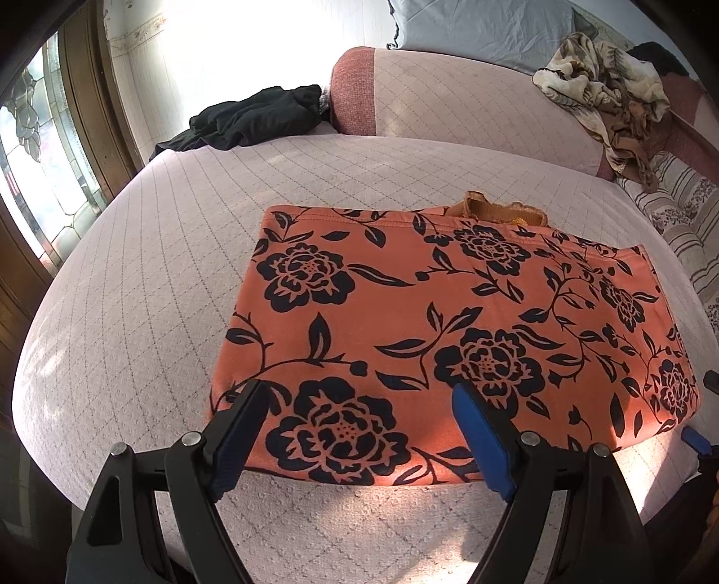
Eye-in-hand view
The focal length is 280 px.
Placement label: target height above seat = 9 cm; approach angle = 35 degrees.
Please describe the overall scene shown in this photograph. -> An orange fabric item with a dark floral pattern lies spread out on a pale quilted seat, with black gripper fingers visible in the foreground. Other fabrics are bunched up towards the back, and a decorative glass panel in a dark wooden frame stands on the left.
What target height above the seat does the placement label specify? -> The placement label specifies a target height of 9 cm above the seat.
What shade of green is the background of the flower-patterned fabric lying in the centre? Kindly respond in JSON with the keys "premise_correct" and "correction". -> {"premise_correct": false, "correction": "The background of the flower-patterned fabric is orange, not green."}
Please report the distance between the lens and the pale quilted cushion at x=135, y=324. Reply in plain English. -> 0.210 m or so.
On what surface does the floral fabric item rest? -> The floral fabric item rests on a pale, quilted upholstered surface.
